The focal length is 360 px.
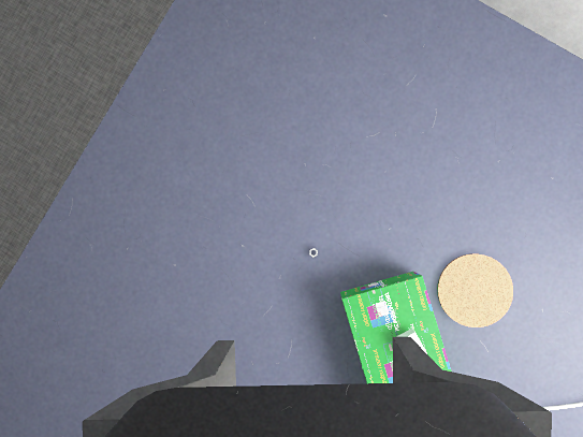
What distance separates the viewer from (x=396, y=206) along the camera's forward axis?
0.43 m

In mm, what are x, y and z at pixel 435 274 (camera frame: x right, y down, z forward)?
(174, 67, 424)

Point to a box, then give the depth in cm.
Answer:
(389, 319), 38.9 cm

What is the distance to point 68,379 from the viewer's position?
1.537 ft

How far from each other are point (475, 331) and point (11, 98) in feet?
5.14

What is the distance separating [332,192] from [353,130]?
8.1cm

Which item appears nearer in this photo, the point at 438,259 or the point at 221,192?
the point at 438,259

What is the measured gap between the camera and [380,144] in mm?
435

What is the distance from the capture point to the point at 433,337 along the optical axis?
383 millimetres

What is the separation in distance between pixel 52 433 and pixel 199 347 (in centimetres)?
22.3

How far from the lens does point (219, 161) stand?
0.46 meters

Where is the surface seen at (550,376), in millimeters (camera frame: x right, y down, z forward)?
(306, 187, 408)

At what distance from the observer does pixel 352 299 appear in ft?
1.29

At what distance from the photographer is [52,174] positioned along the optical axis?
49.73 inches

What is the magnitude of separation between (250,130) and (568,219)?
0.40m

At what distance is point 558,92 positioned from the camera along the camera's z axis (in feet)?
1.36

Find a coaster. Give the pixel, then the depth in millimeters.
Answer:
(475, 290), 415 millimeters
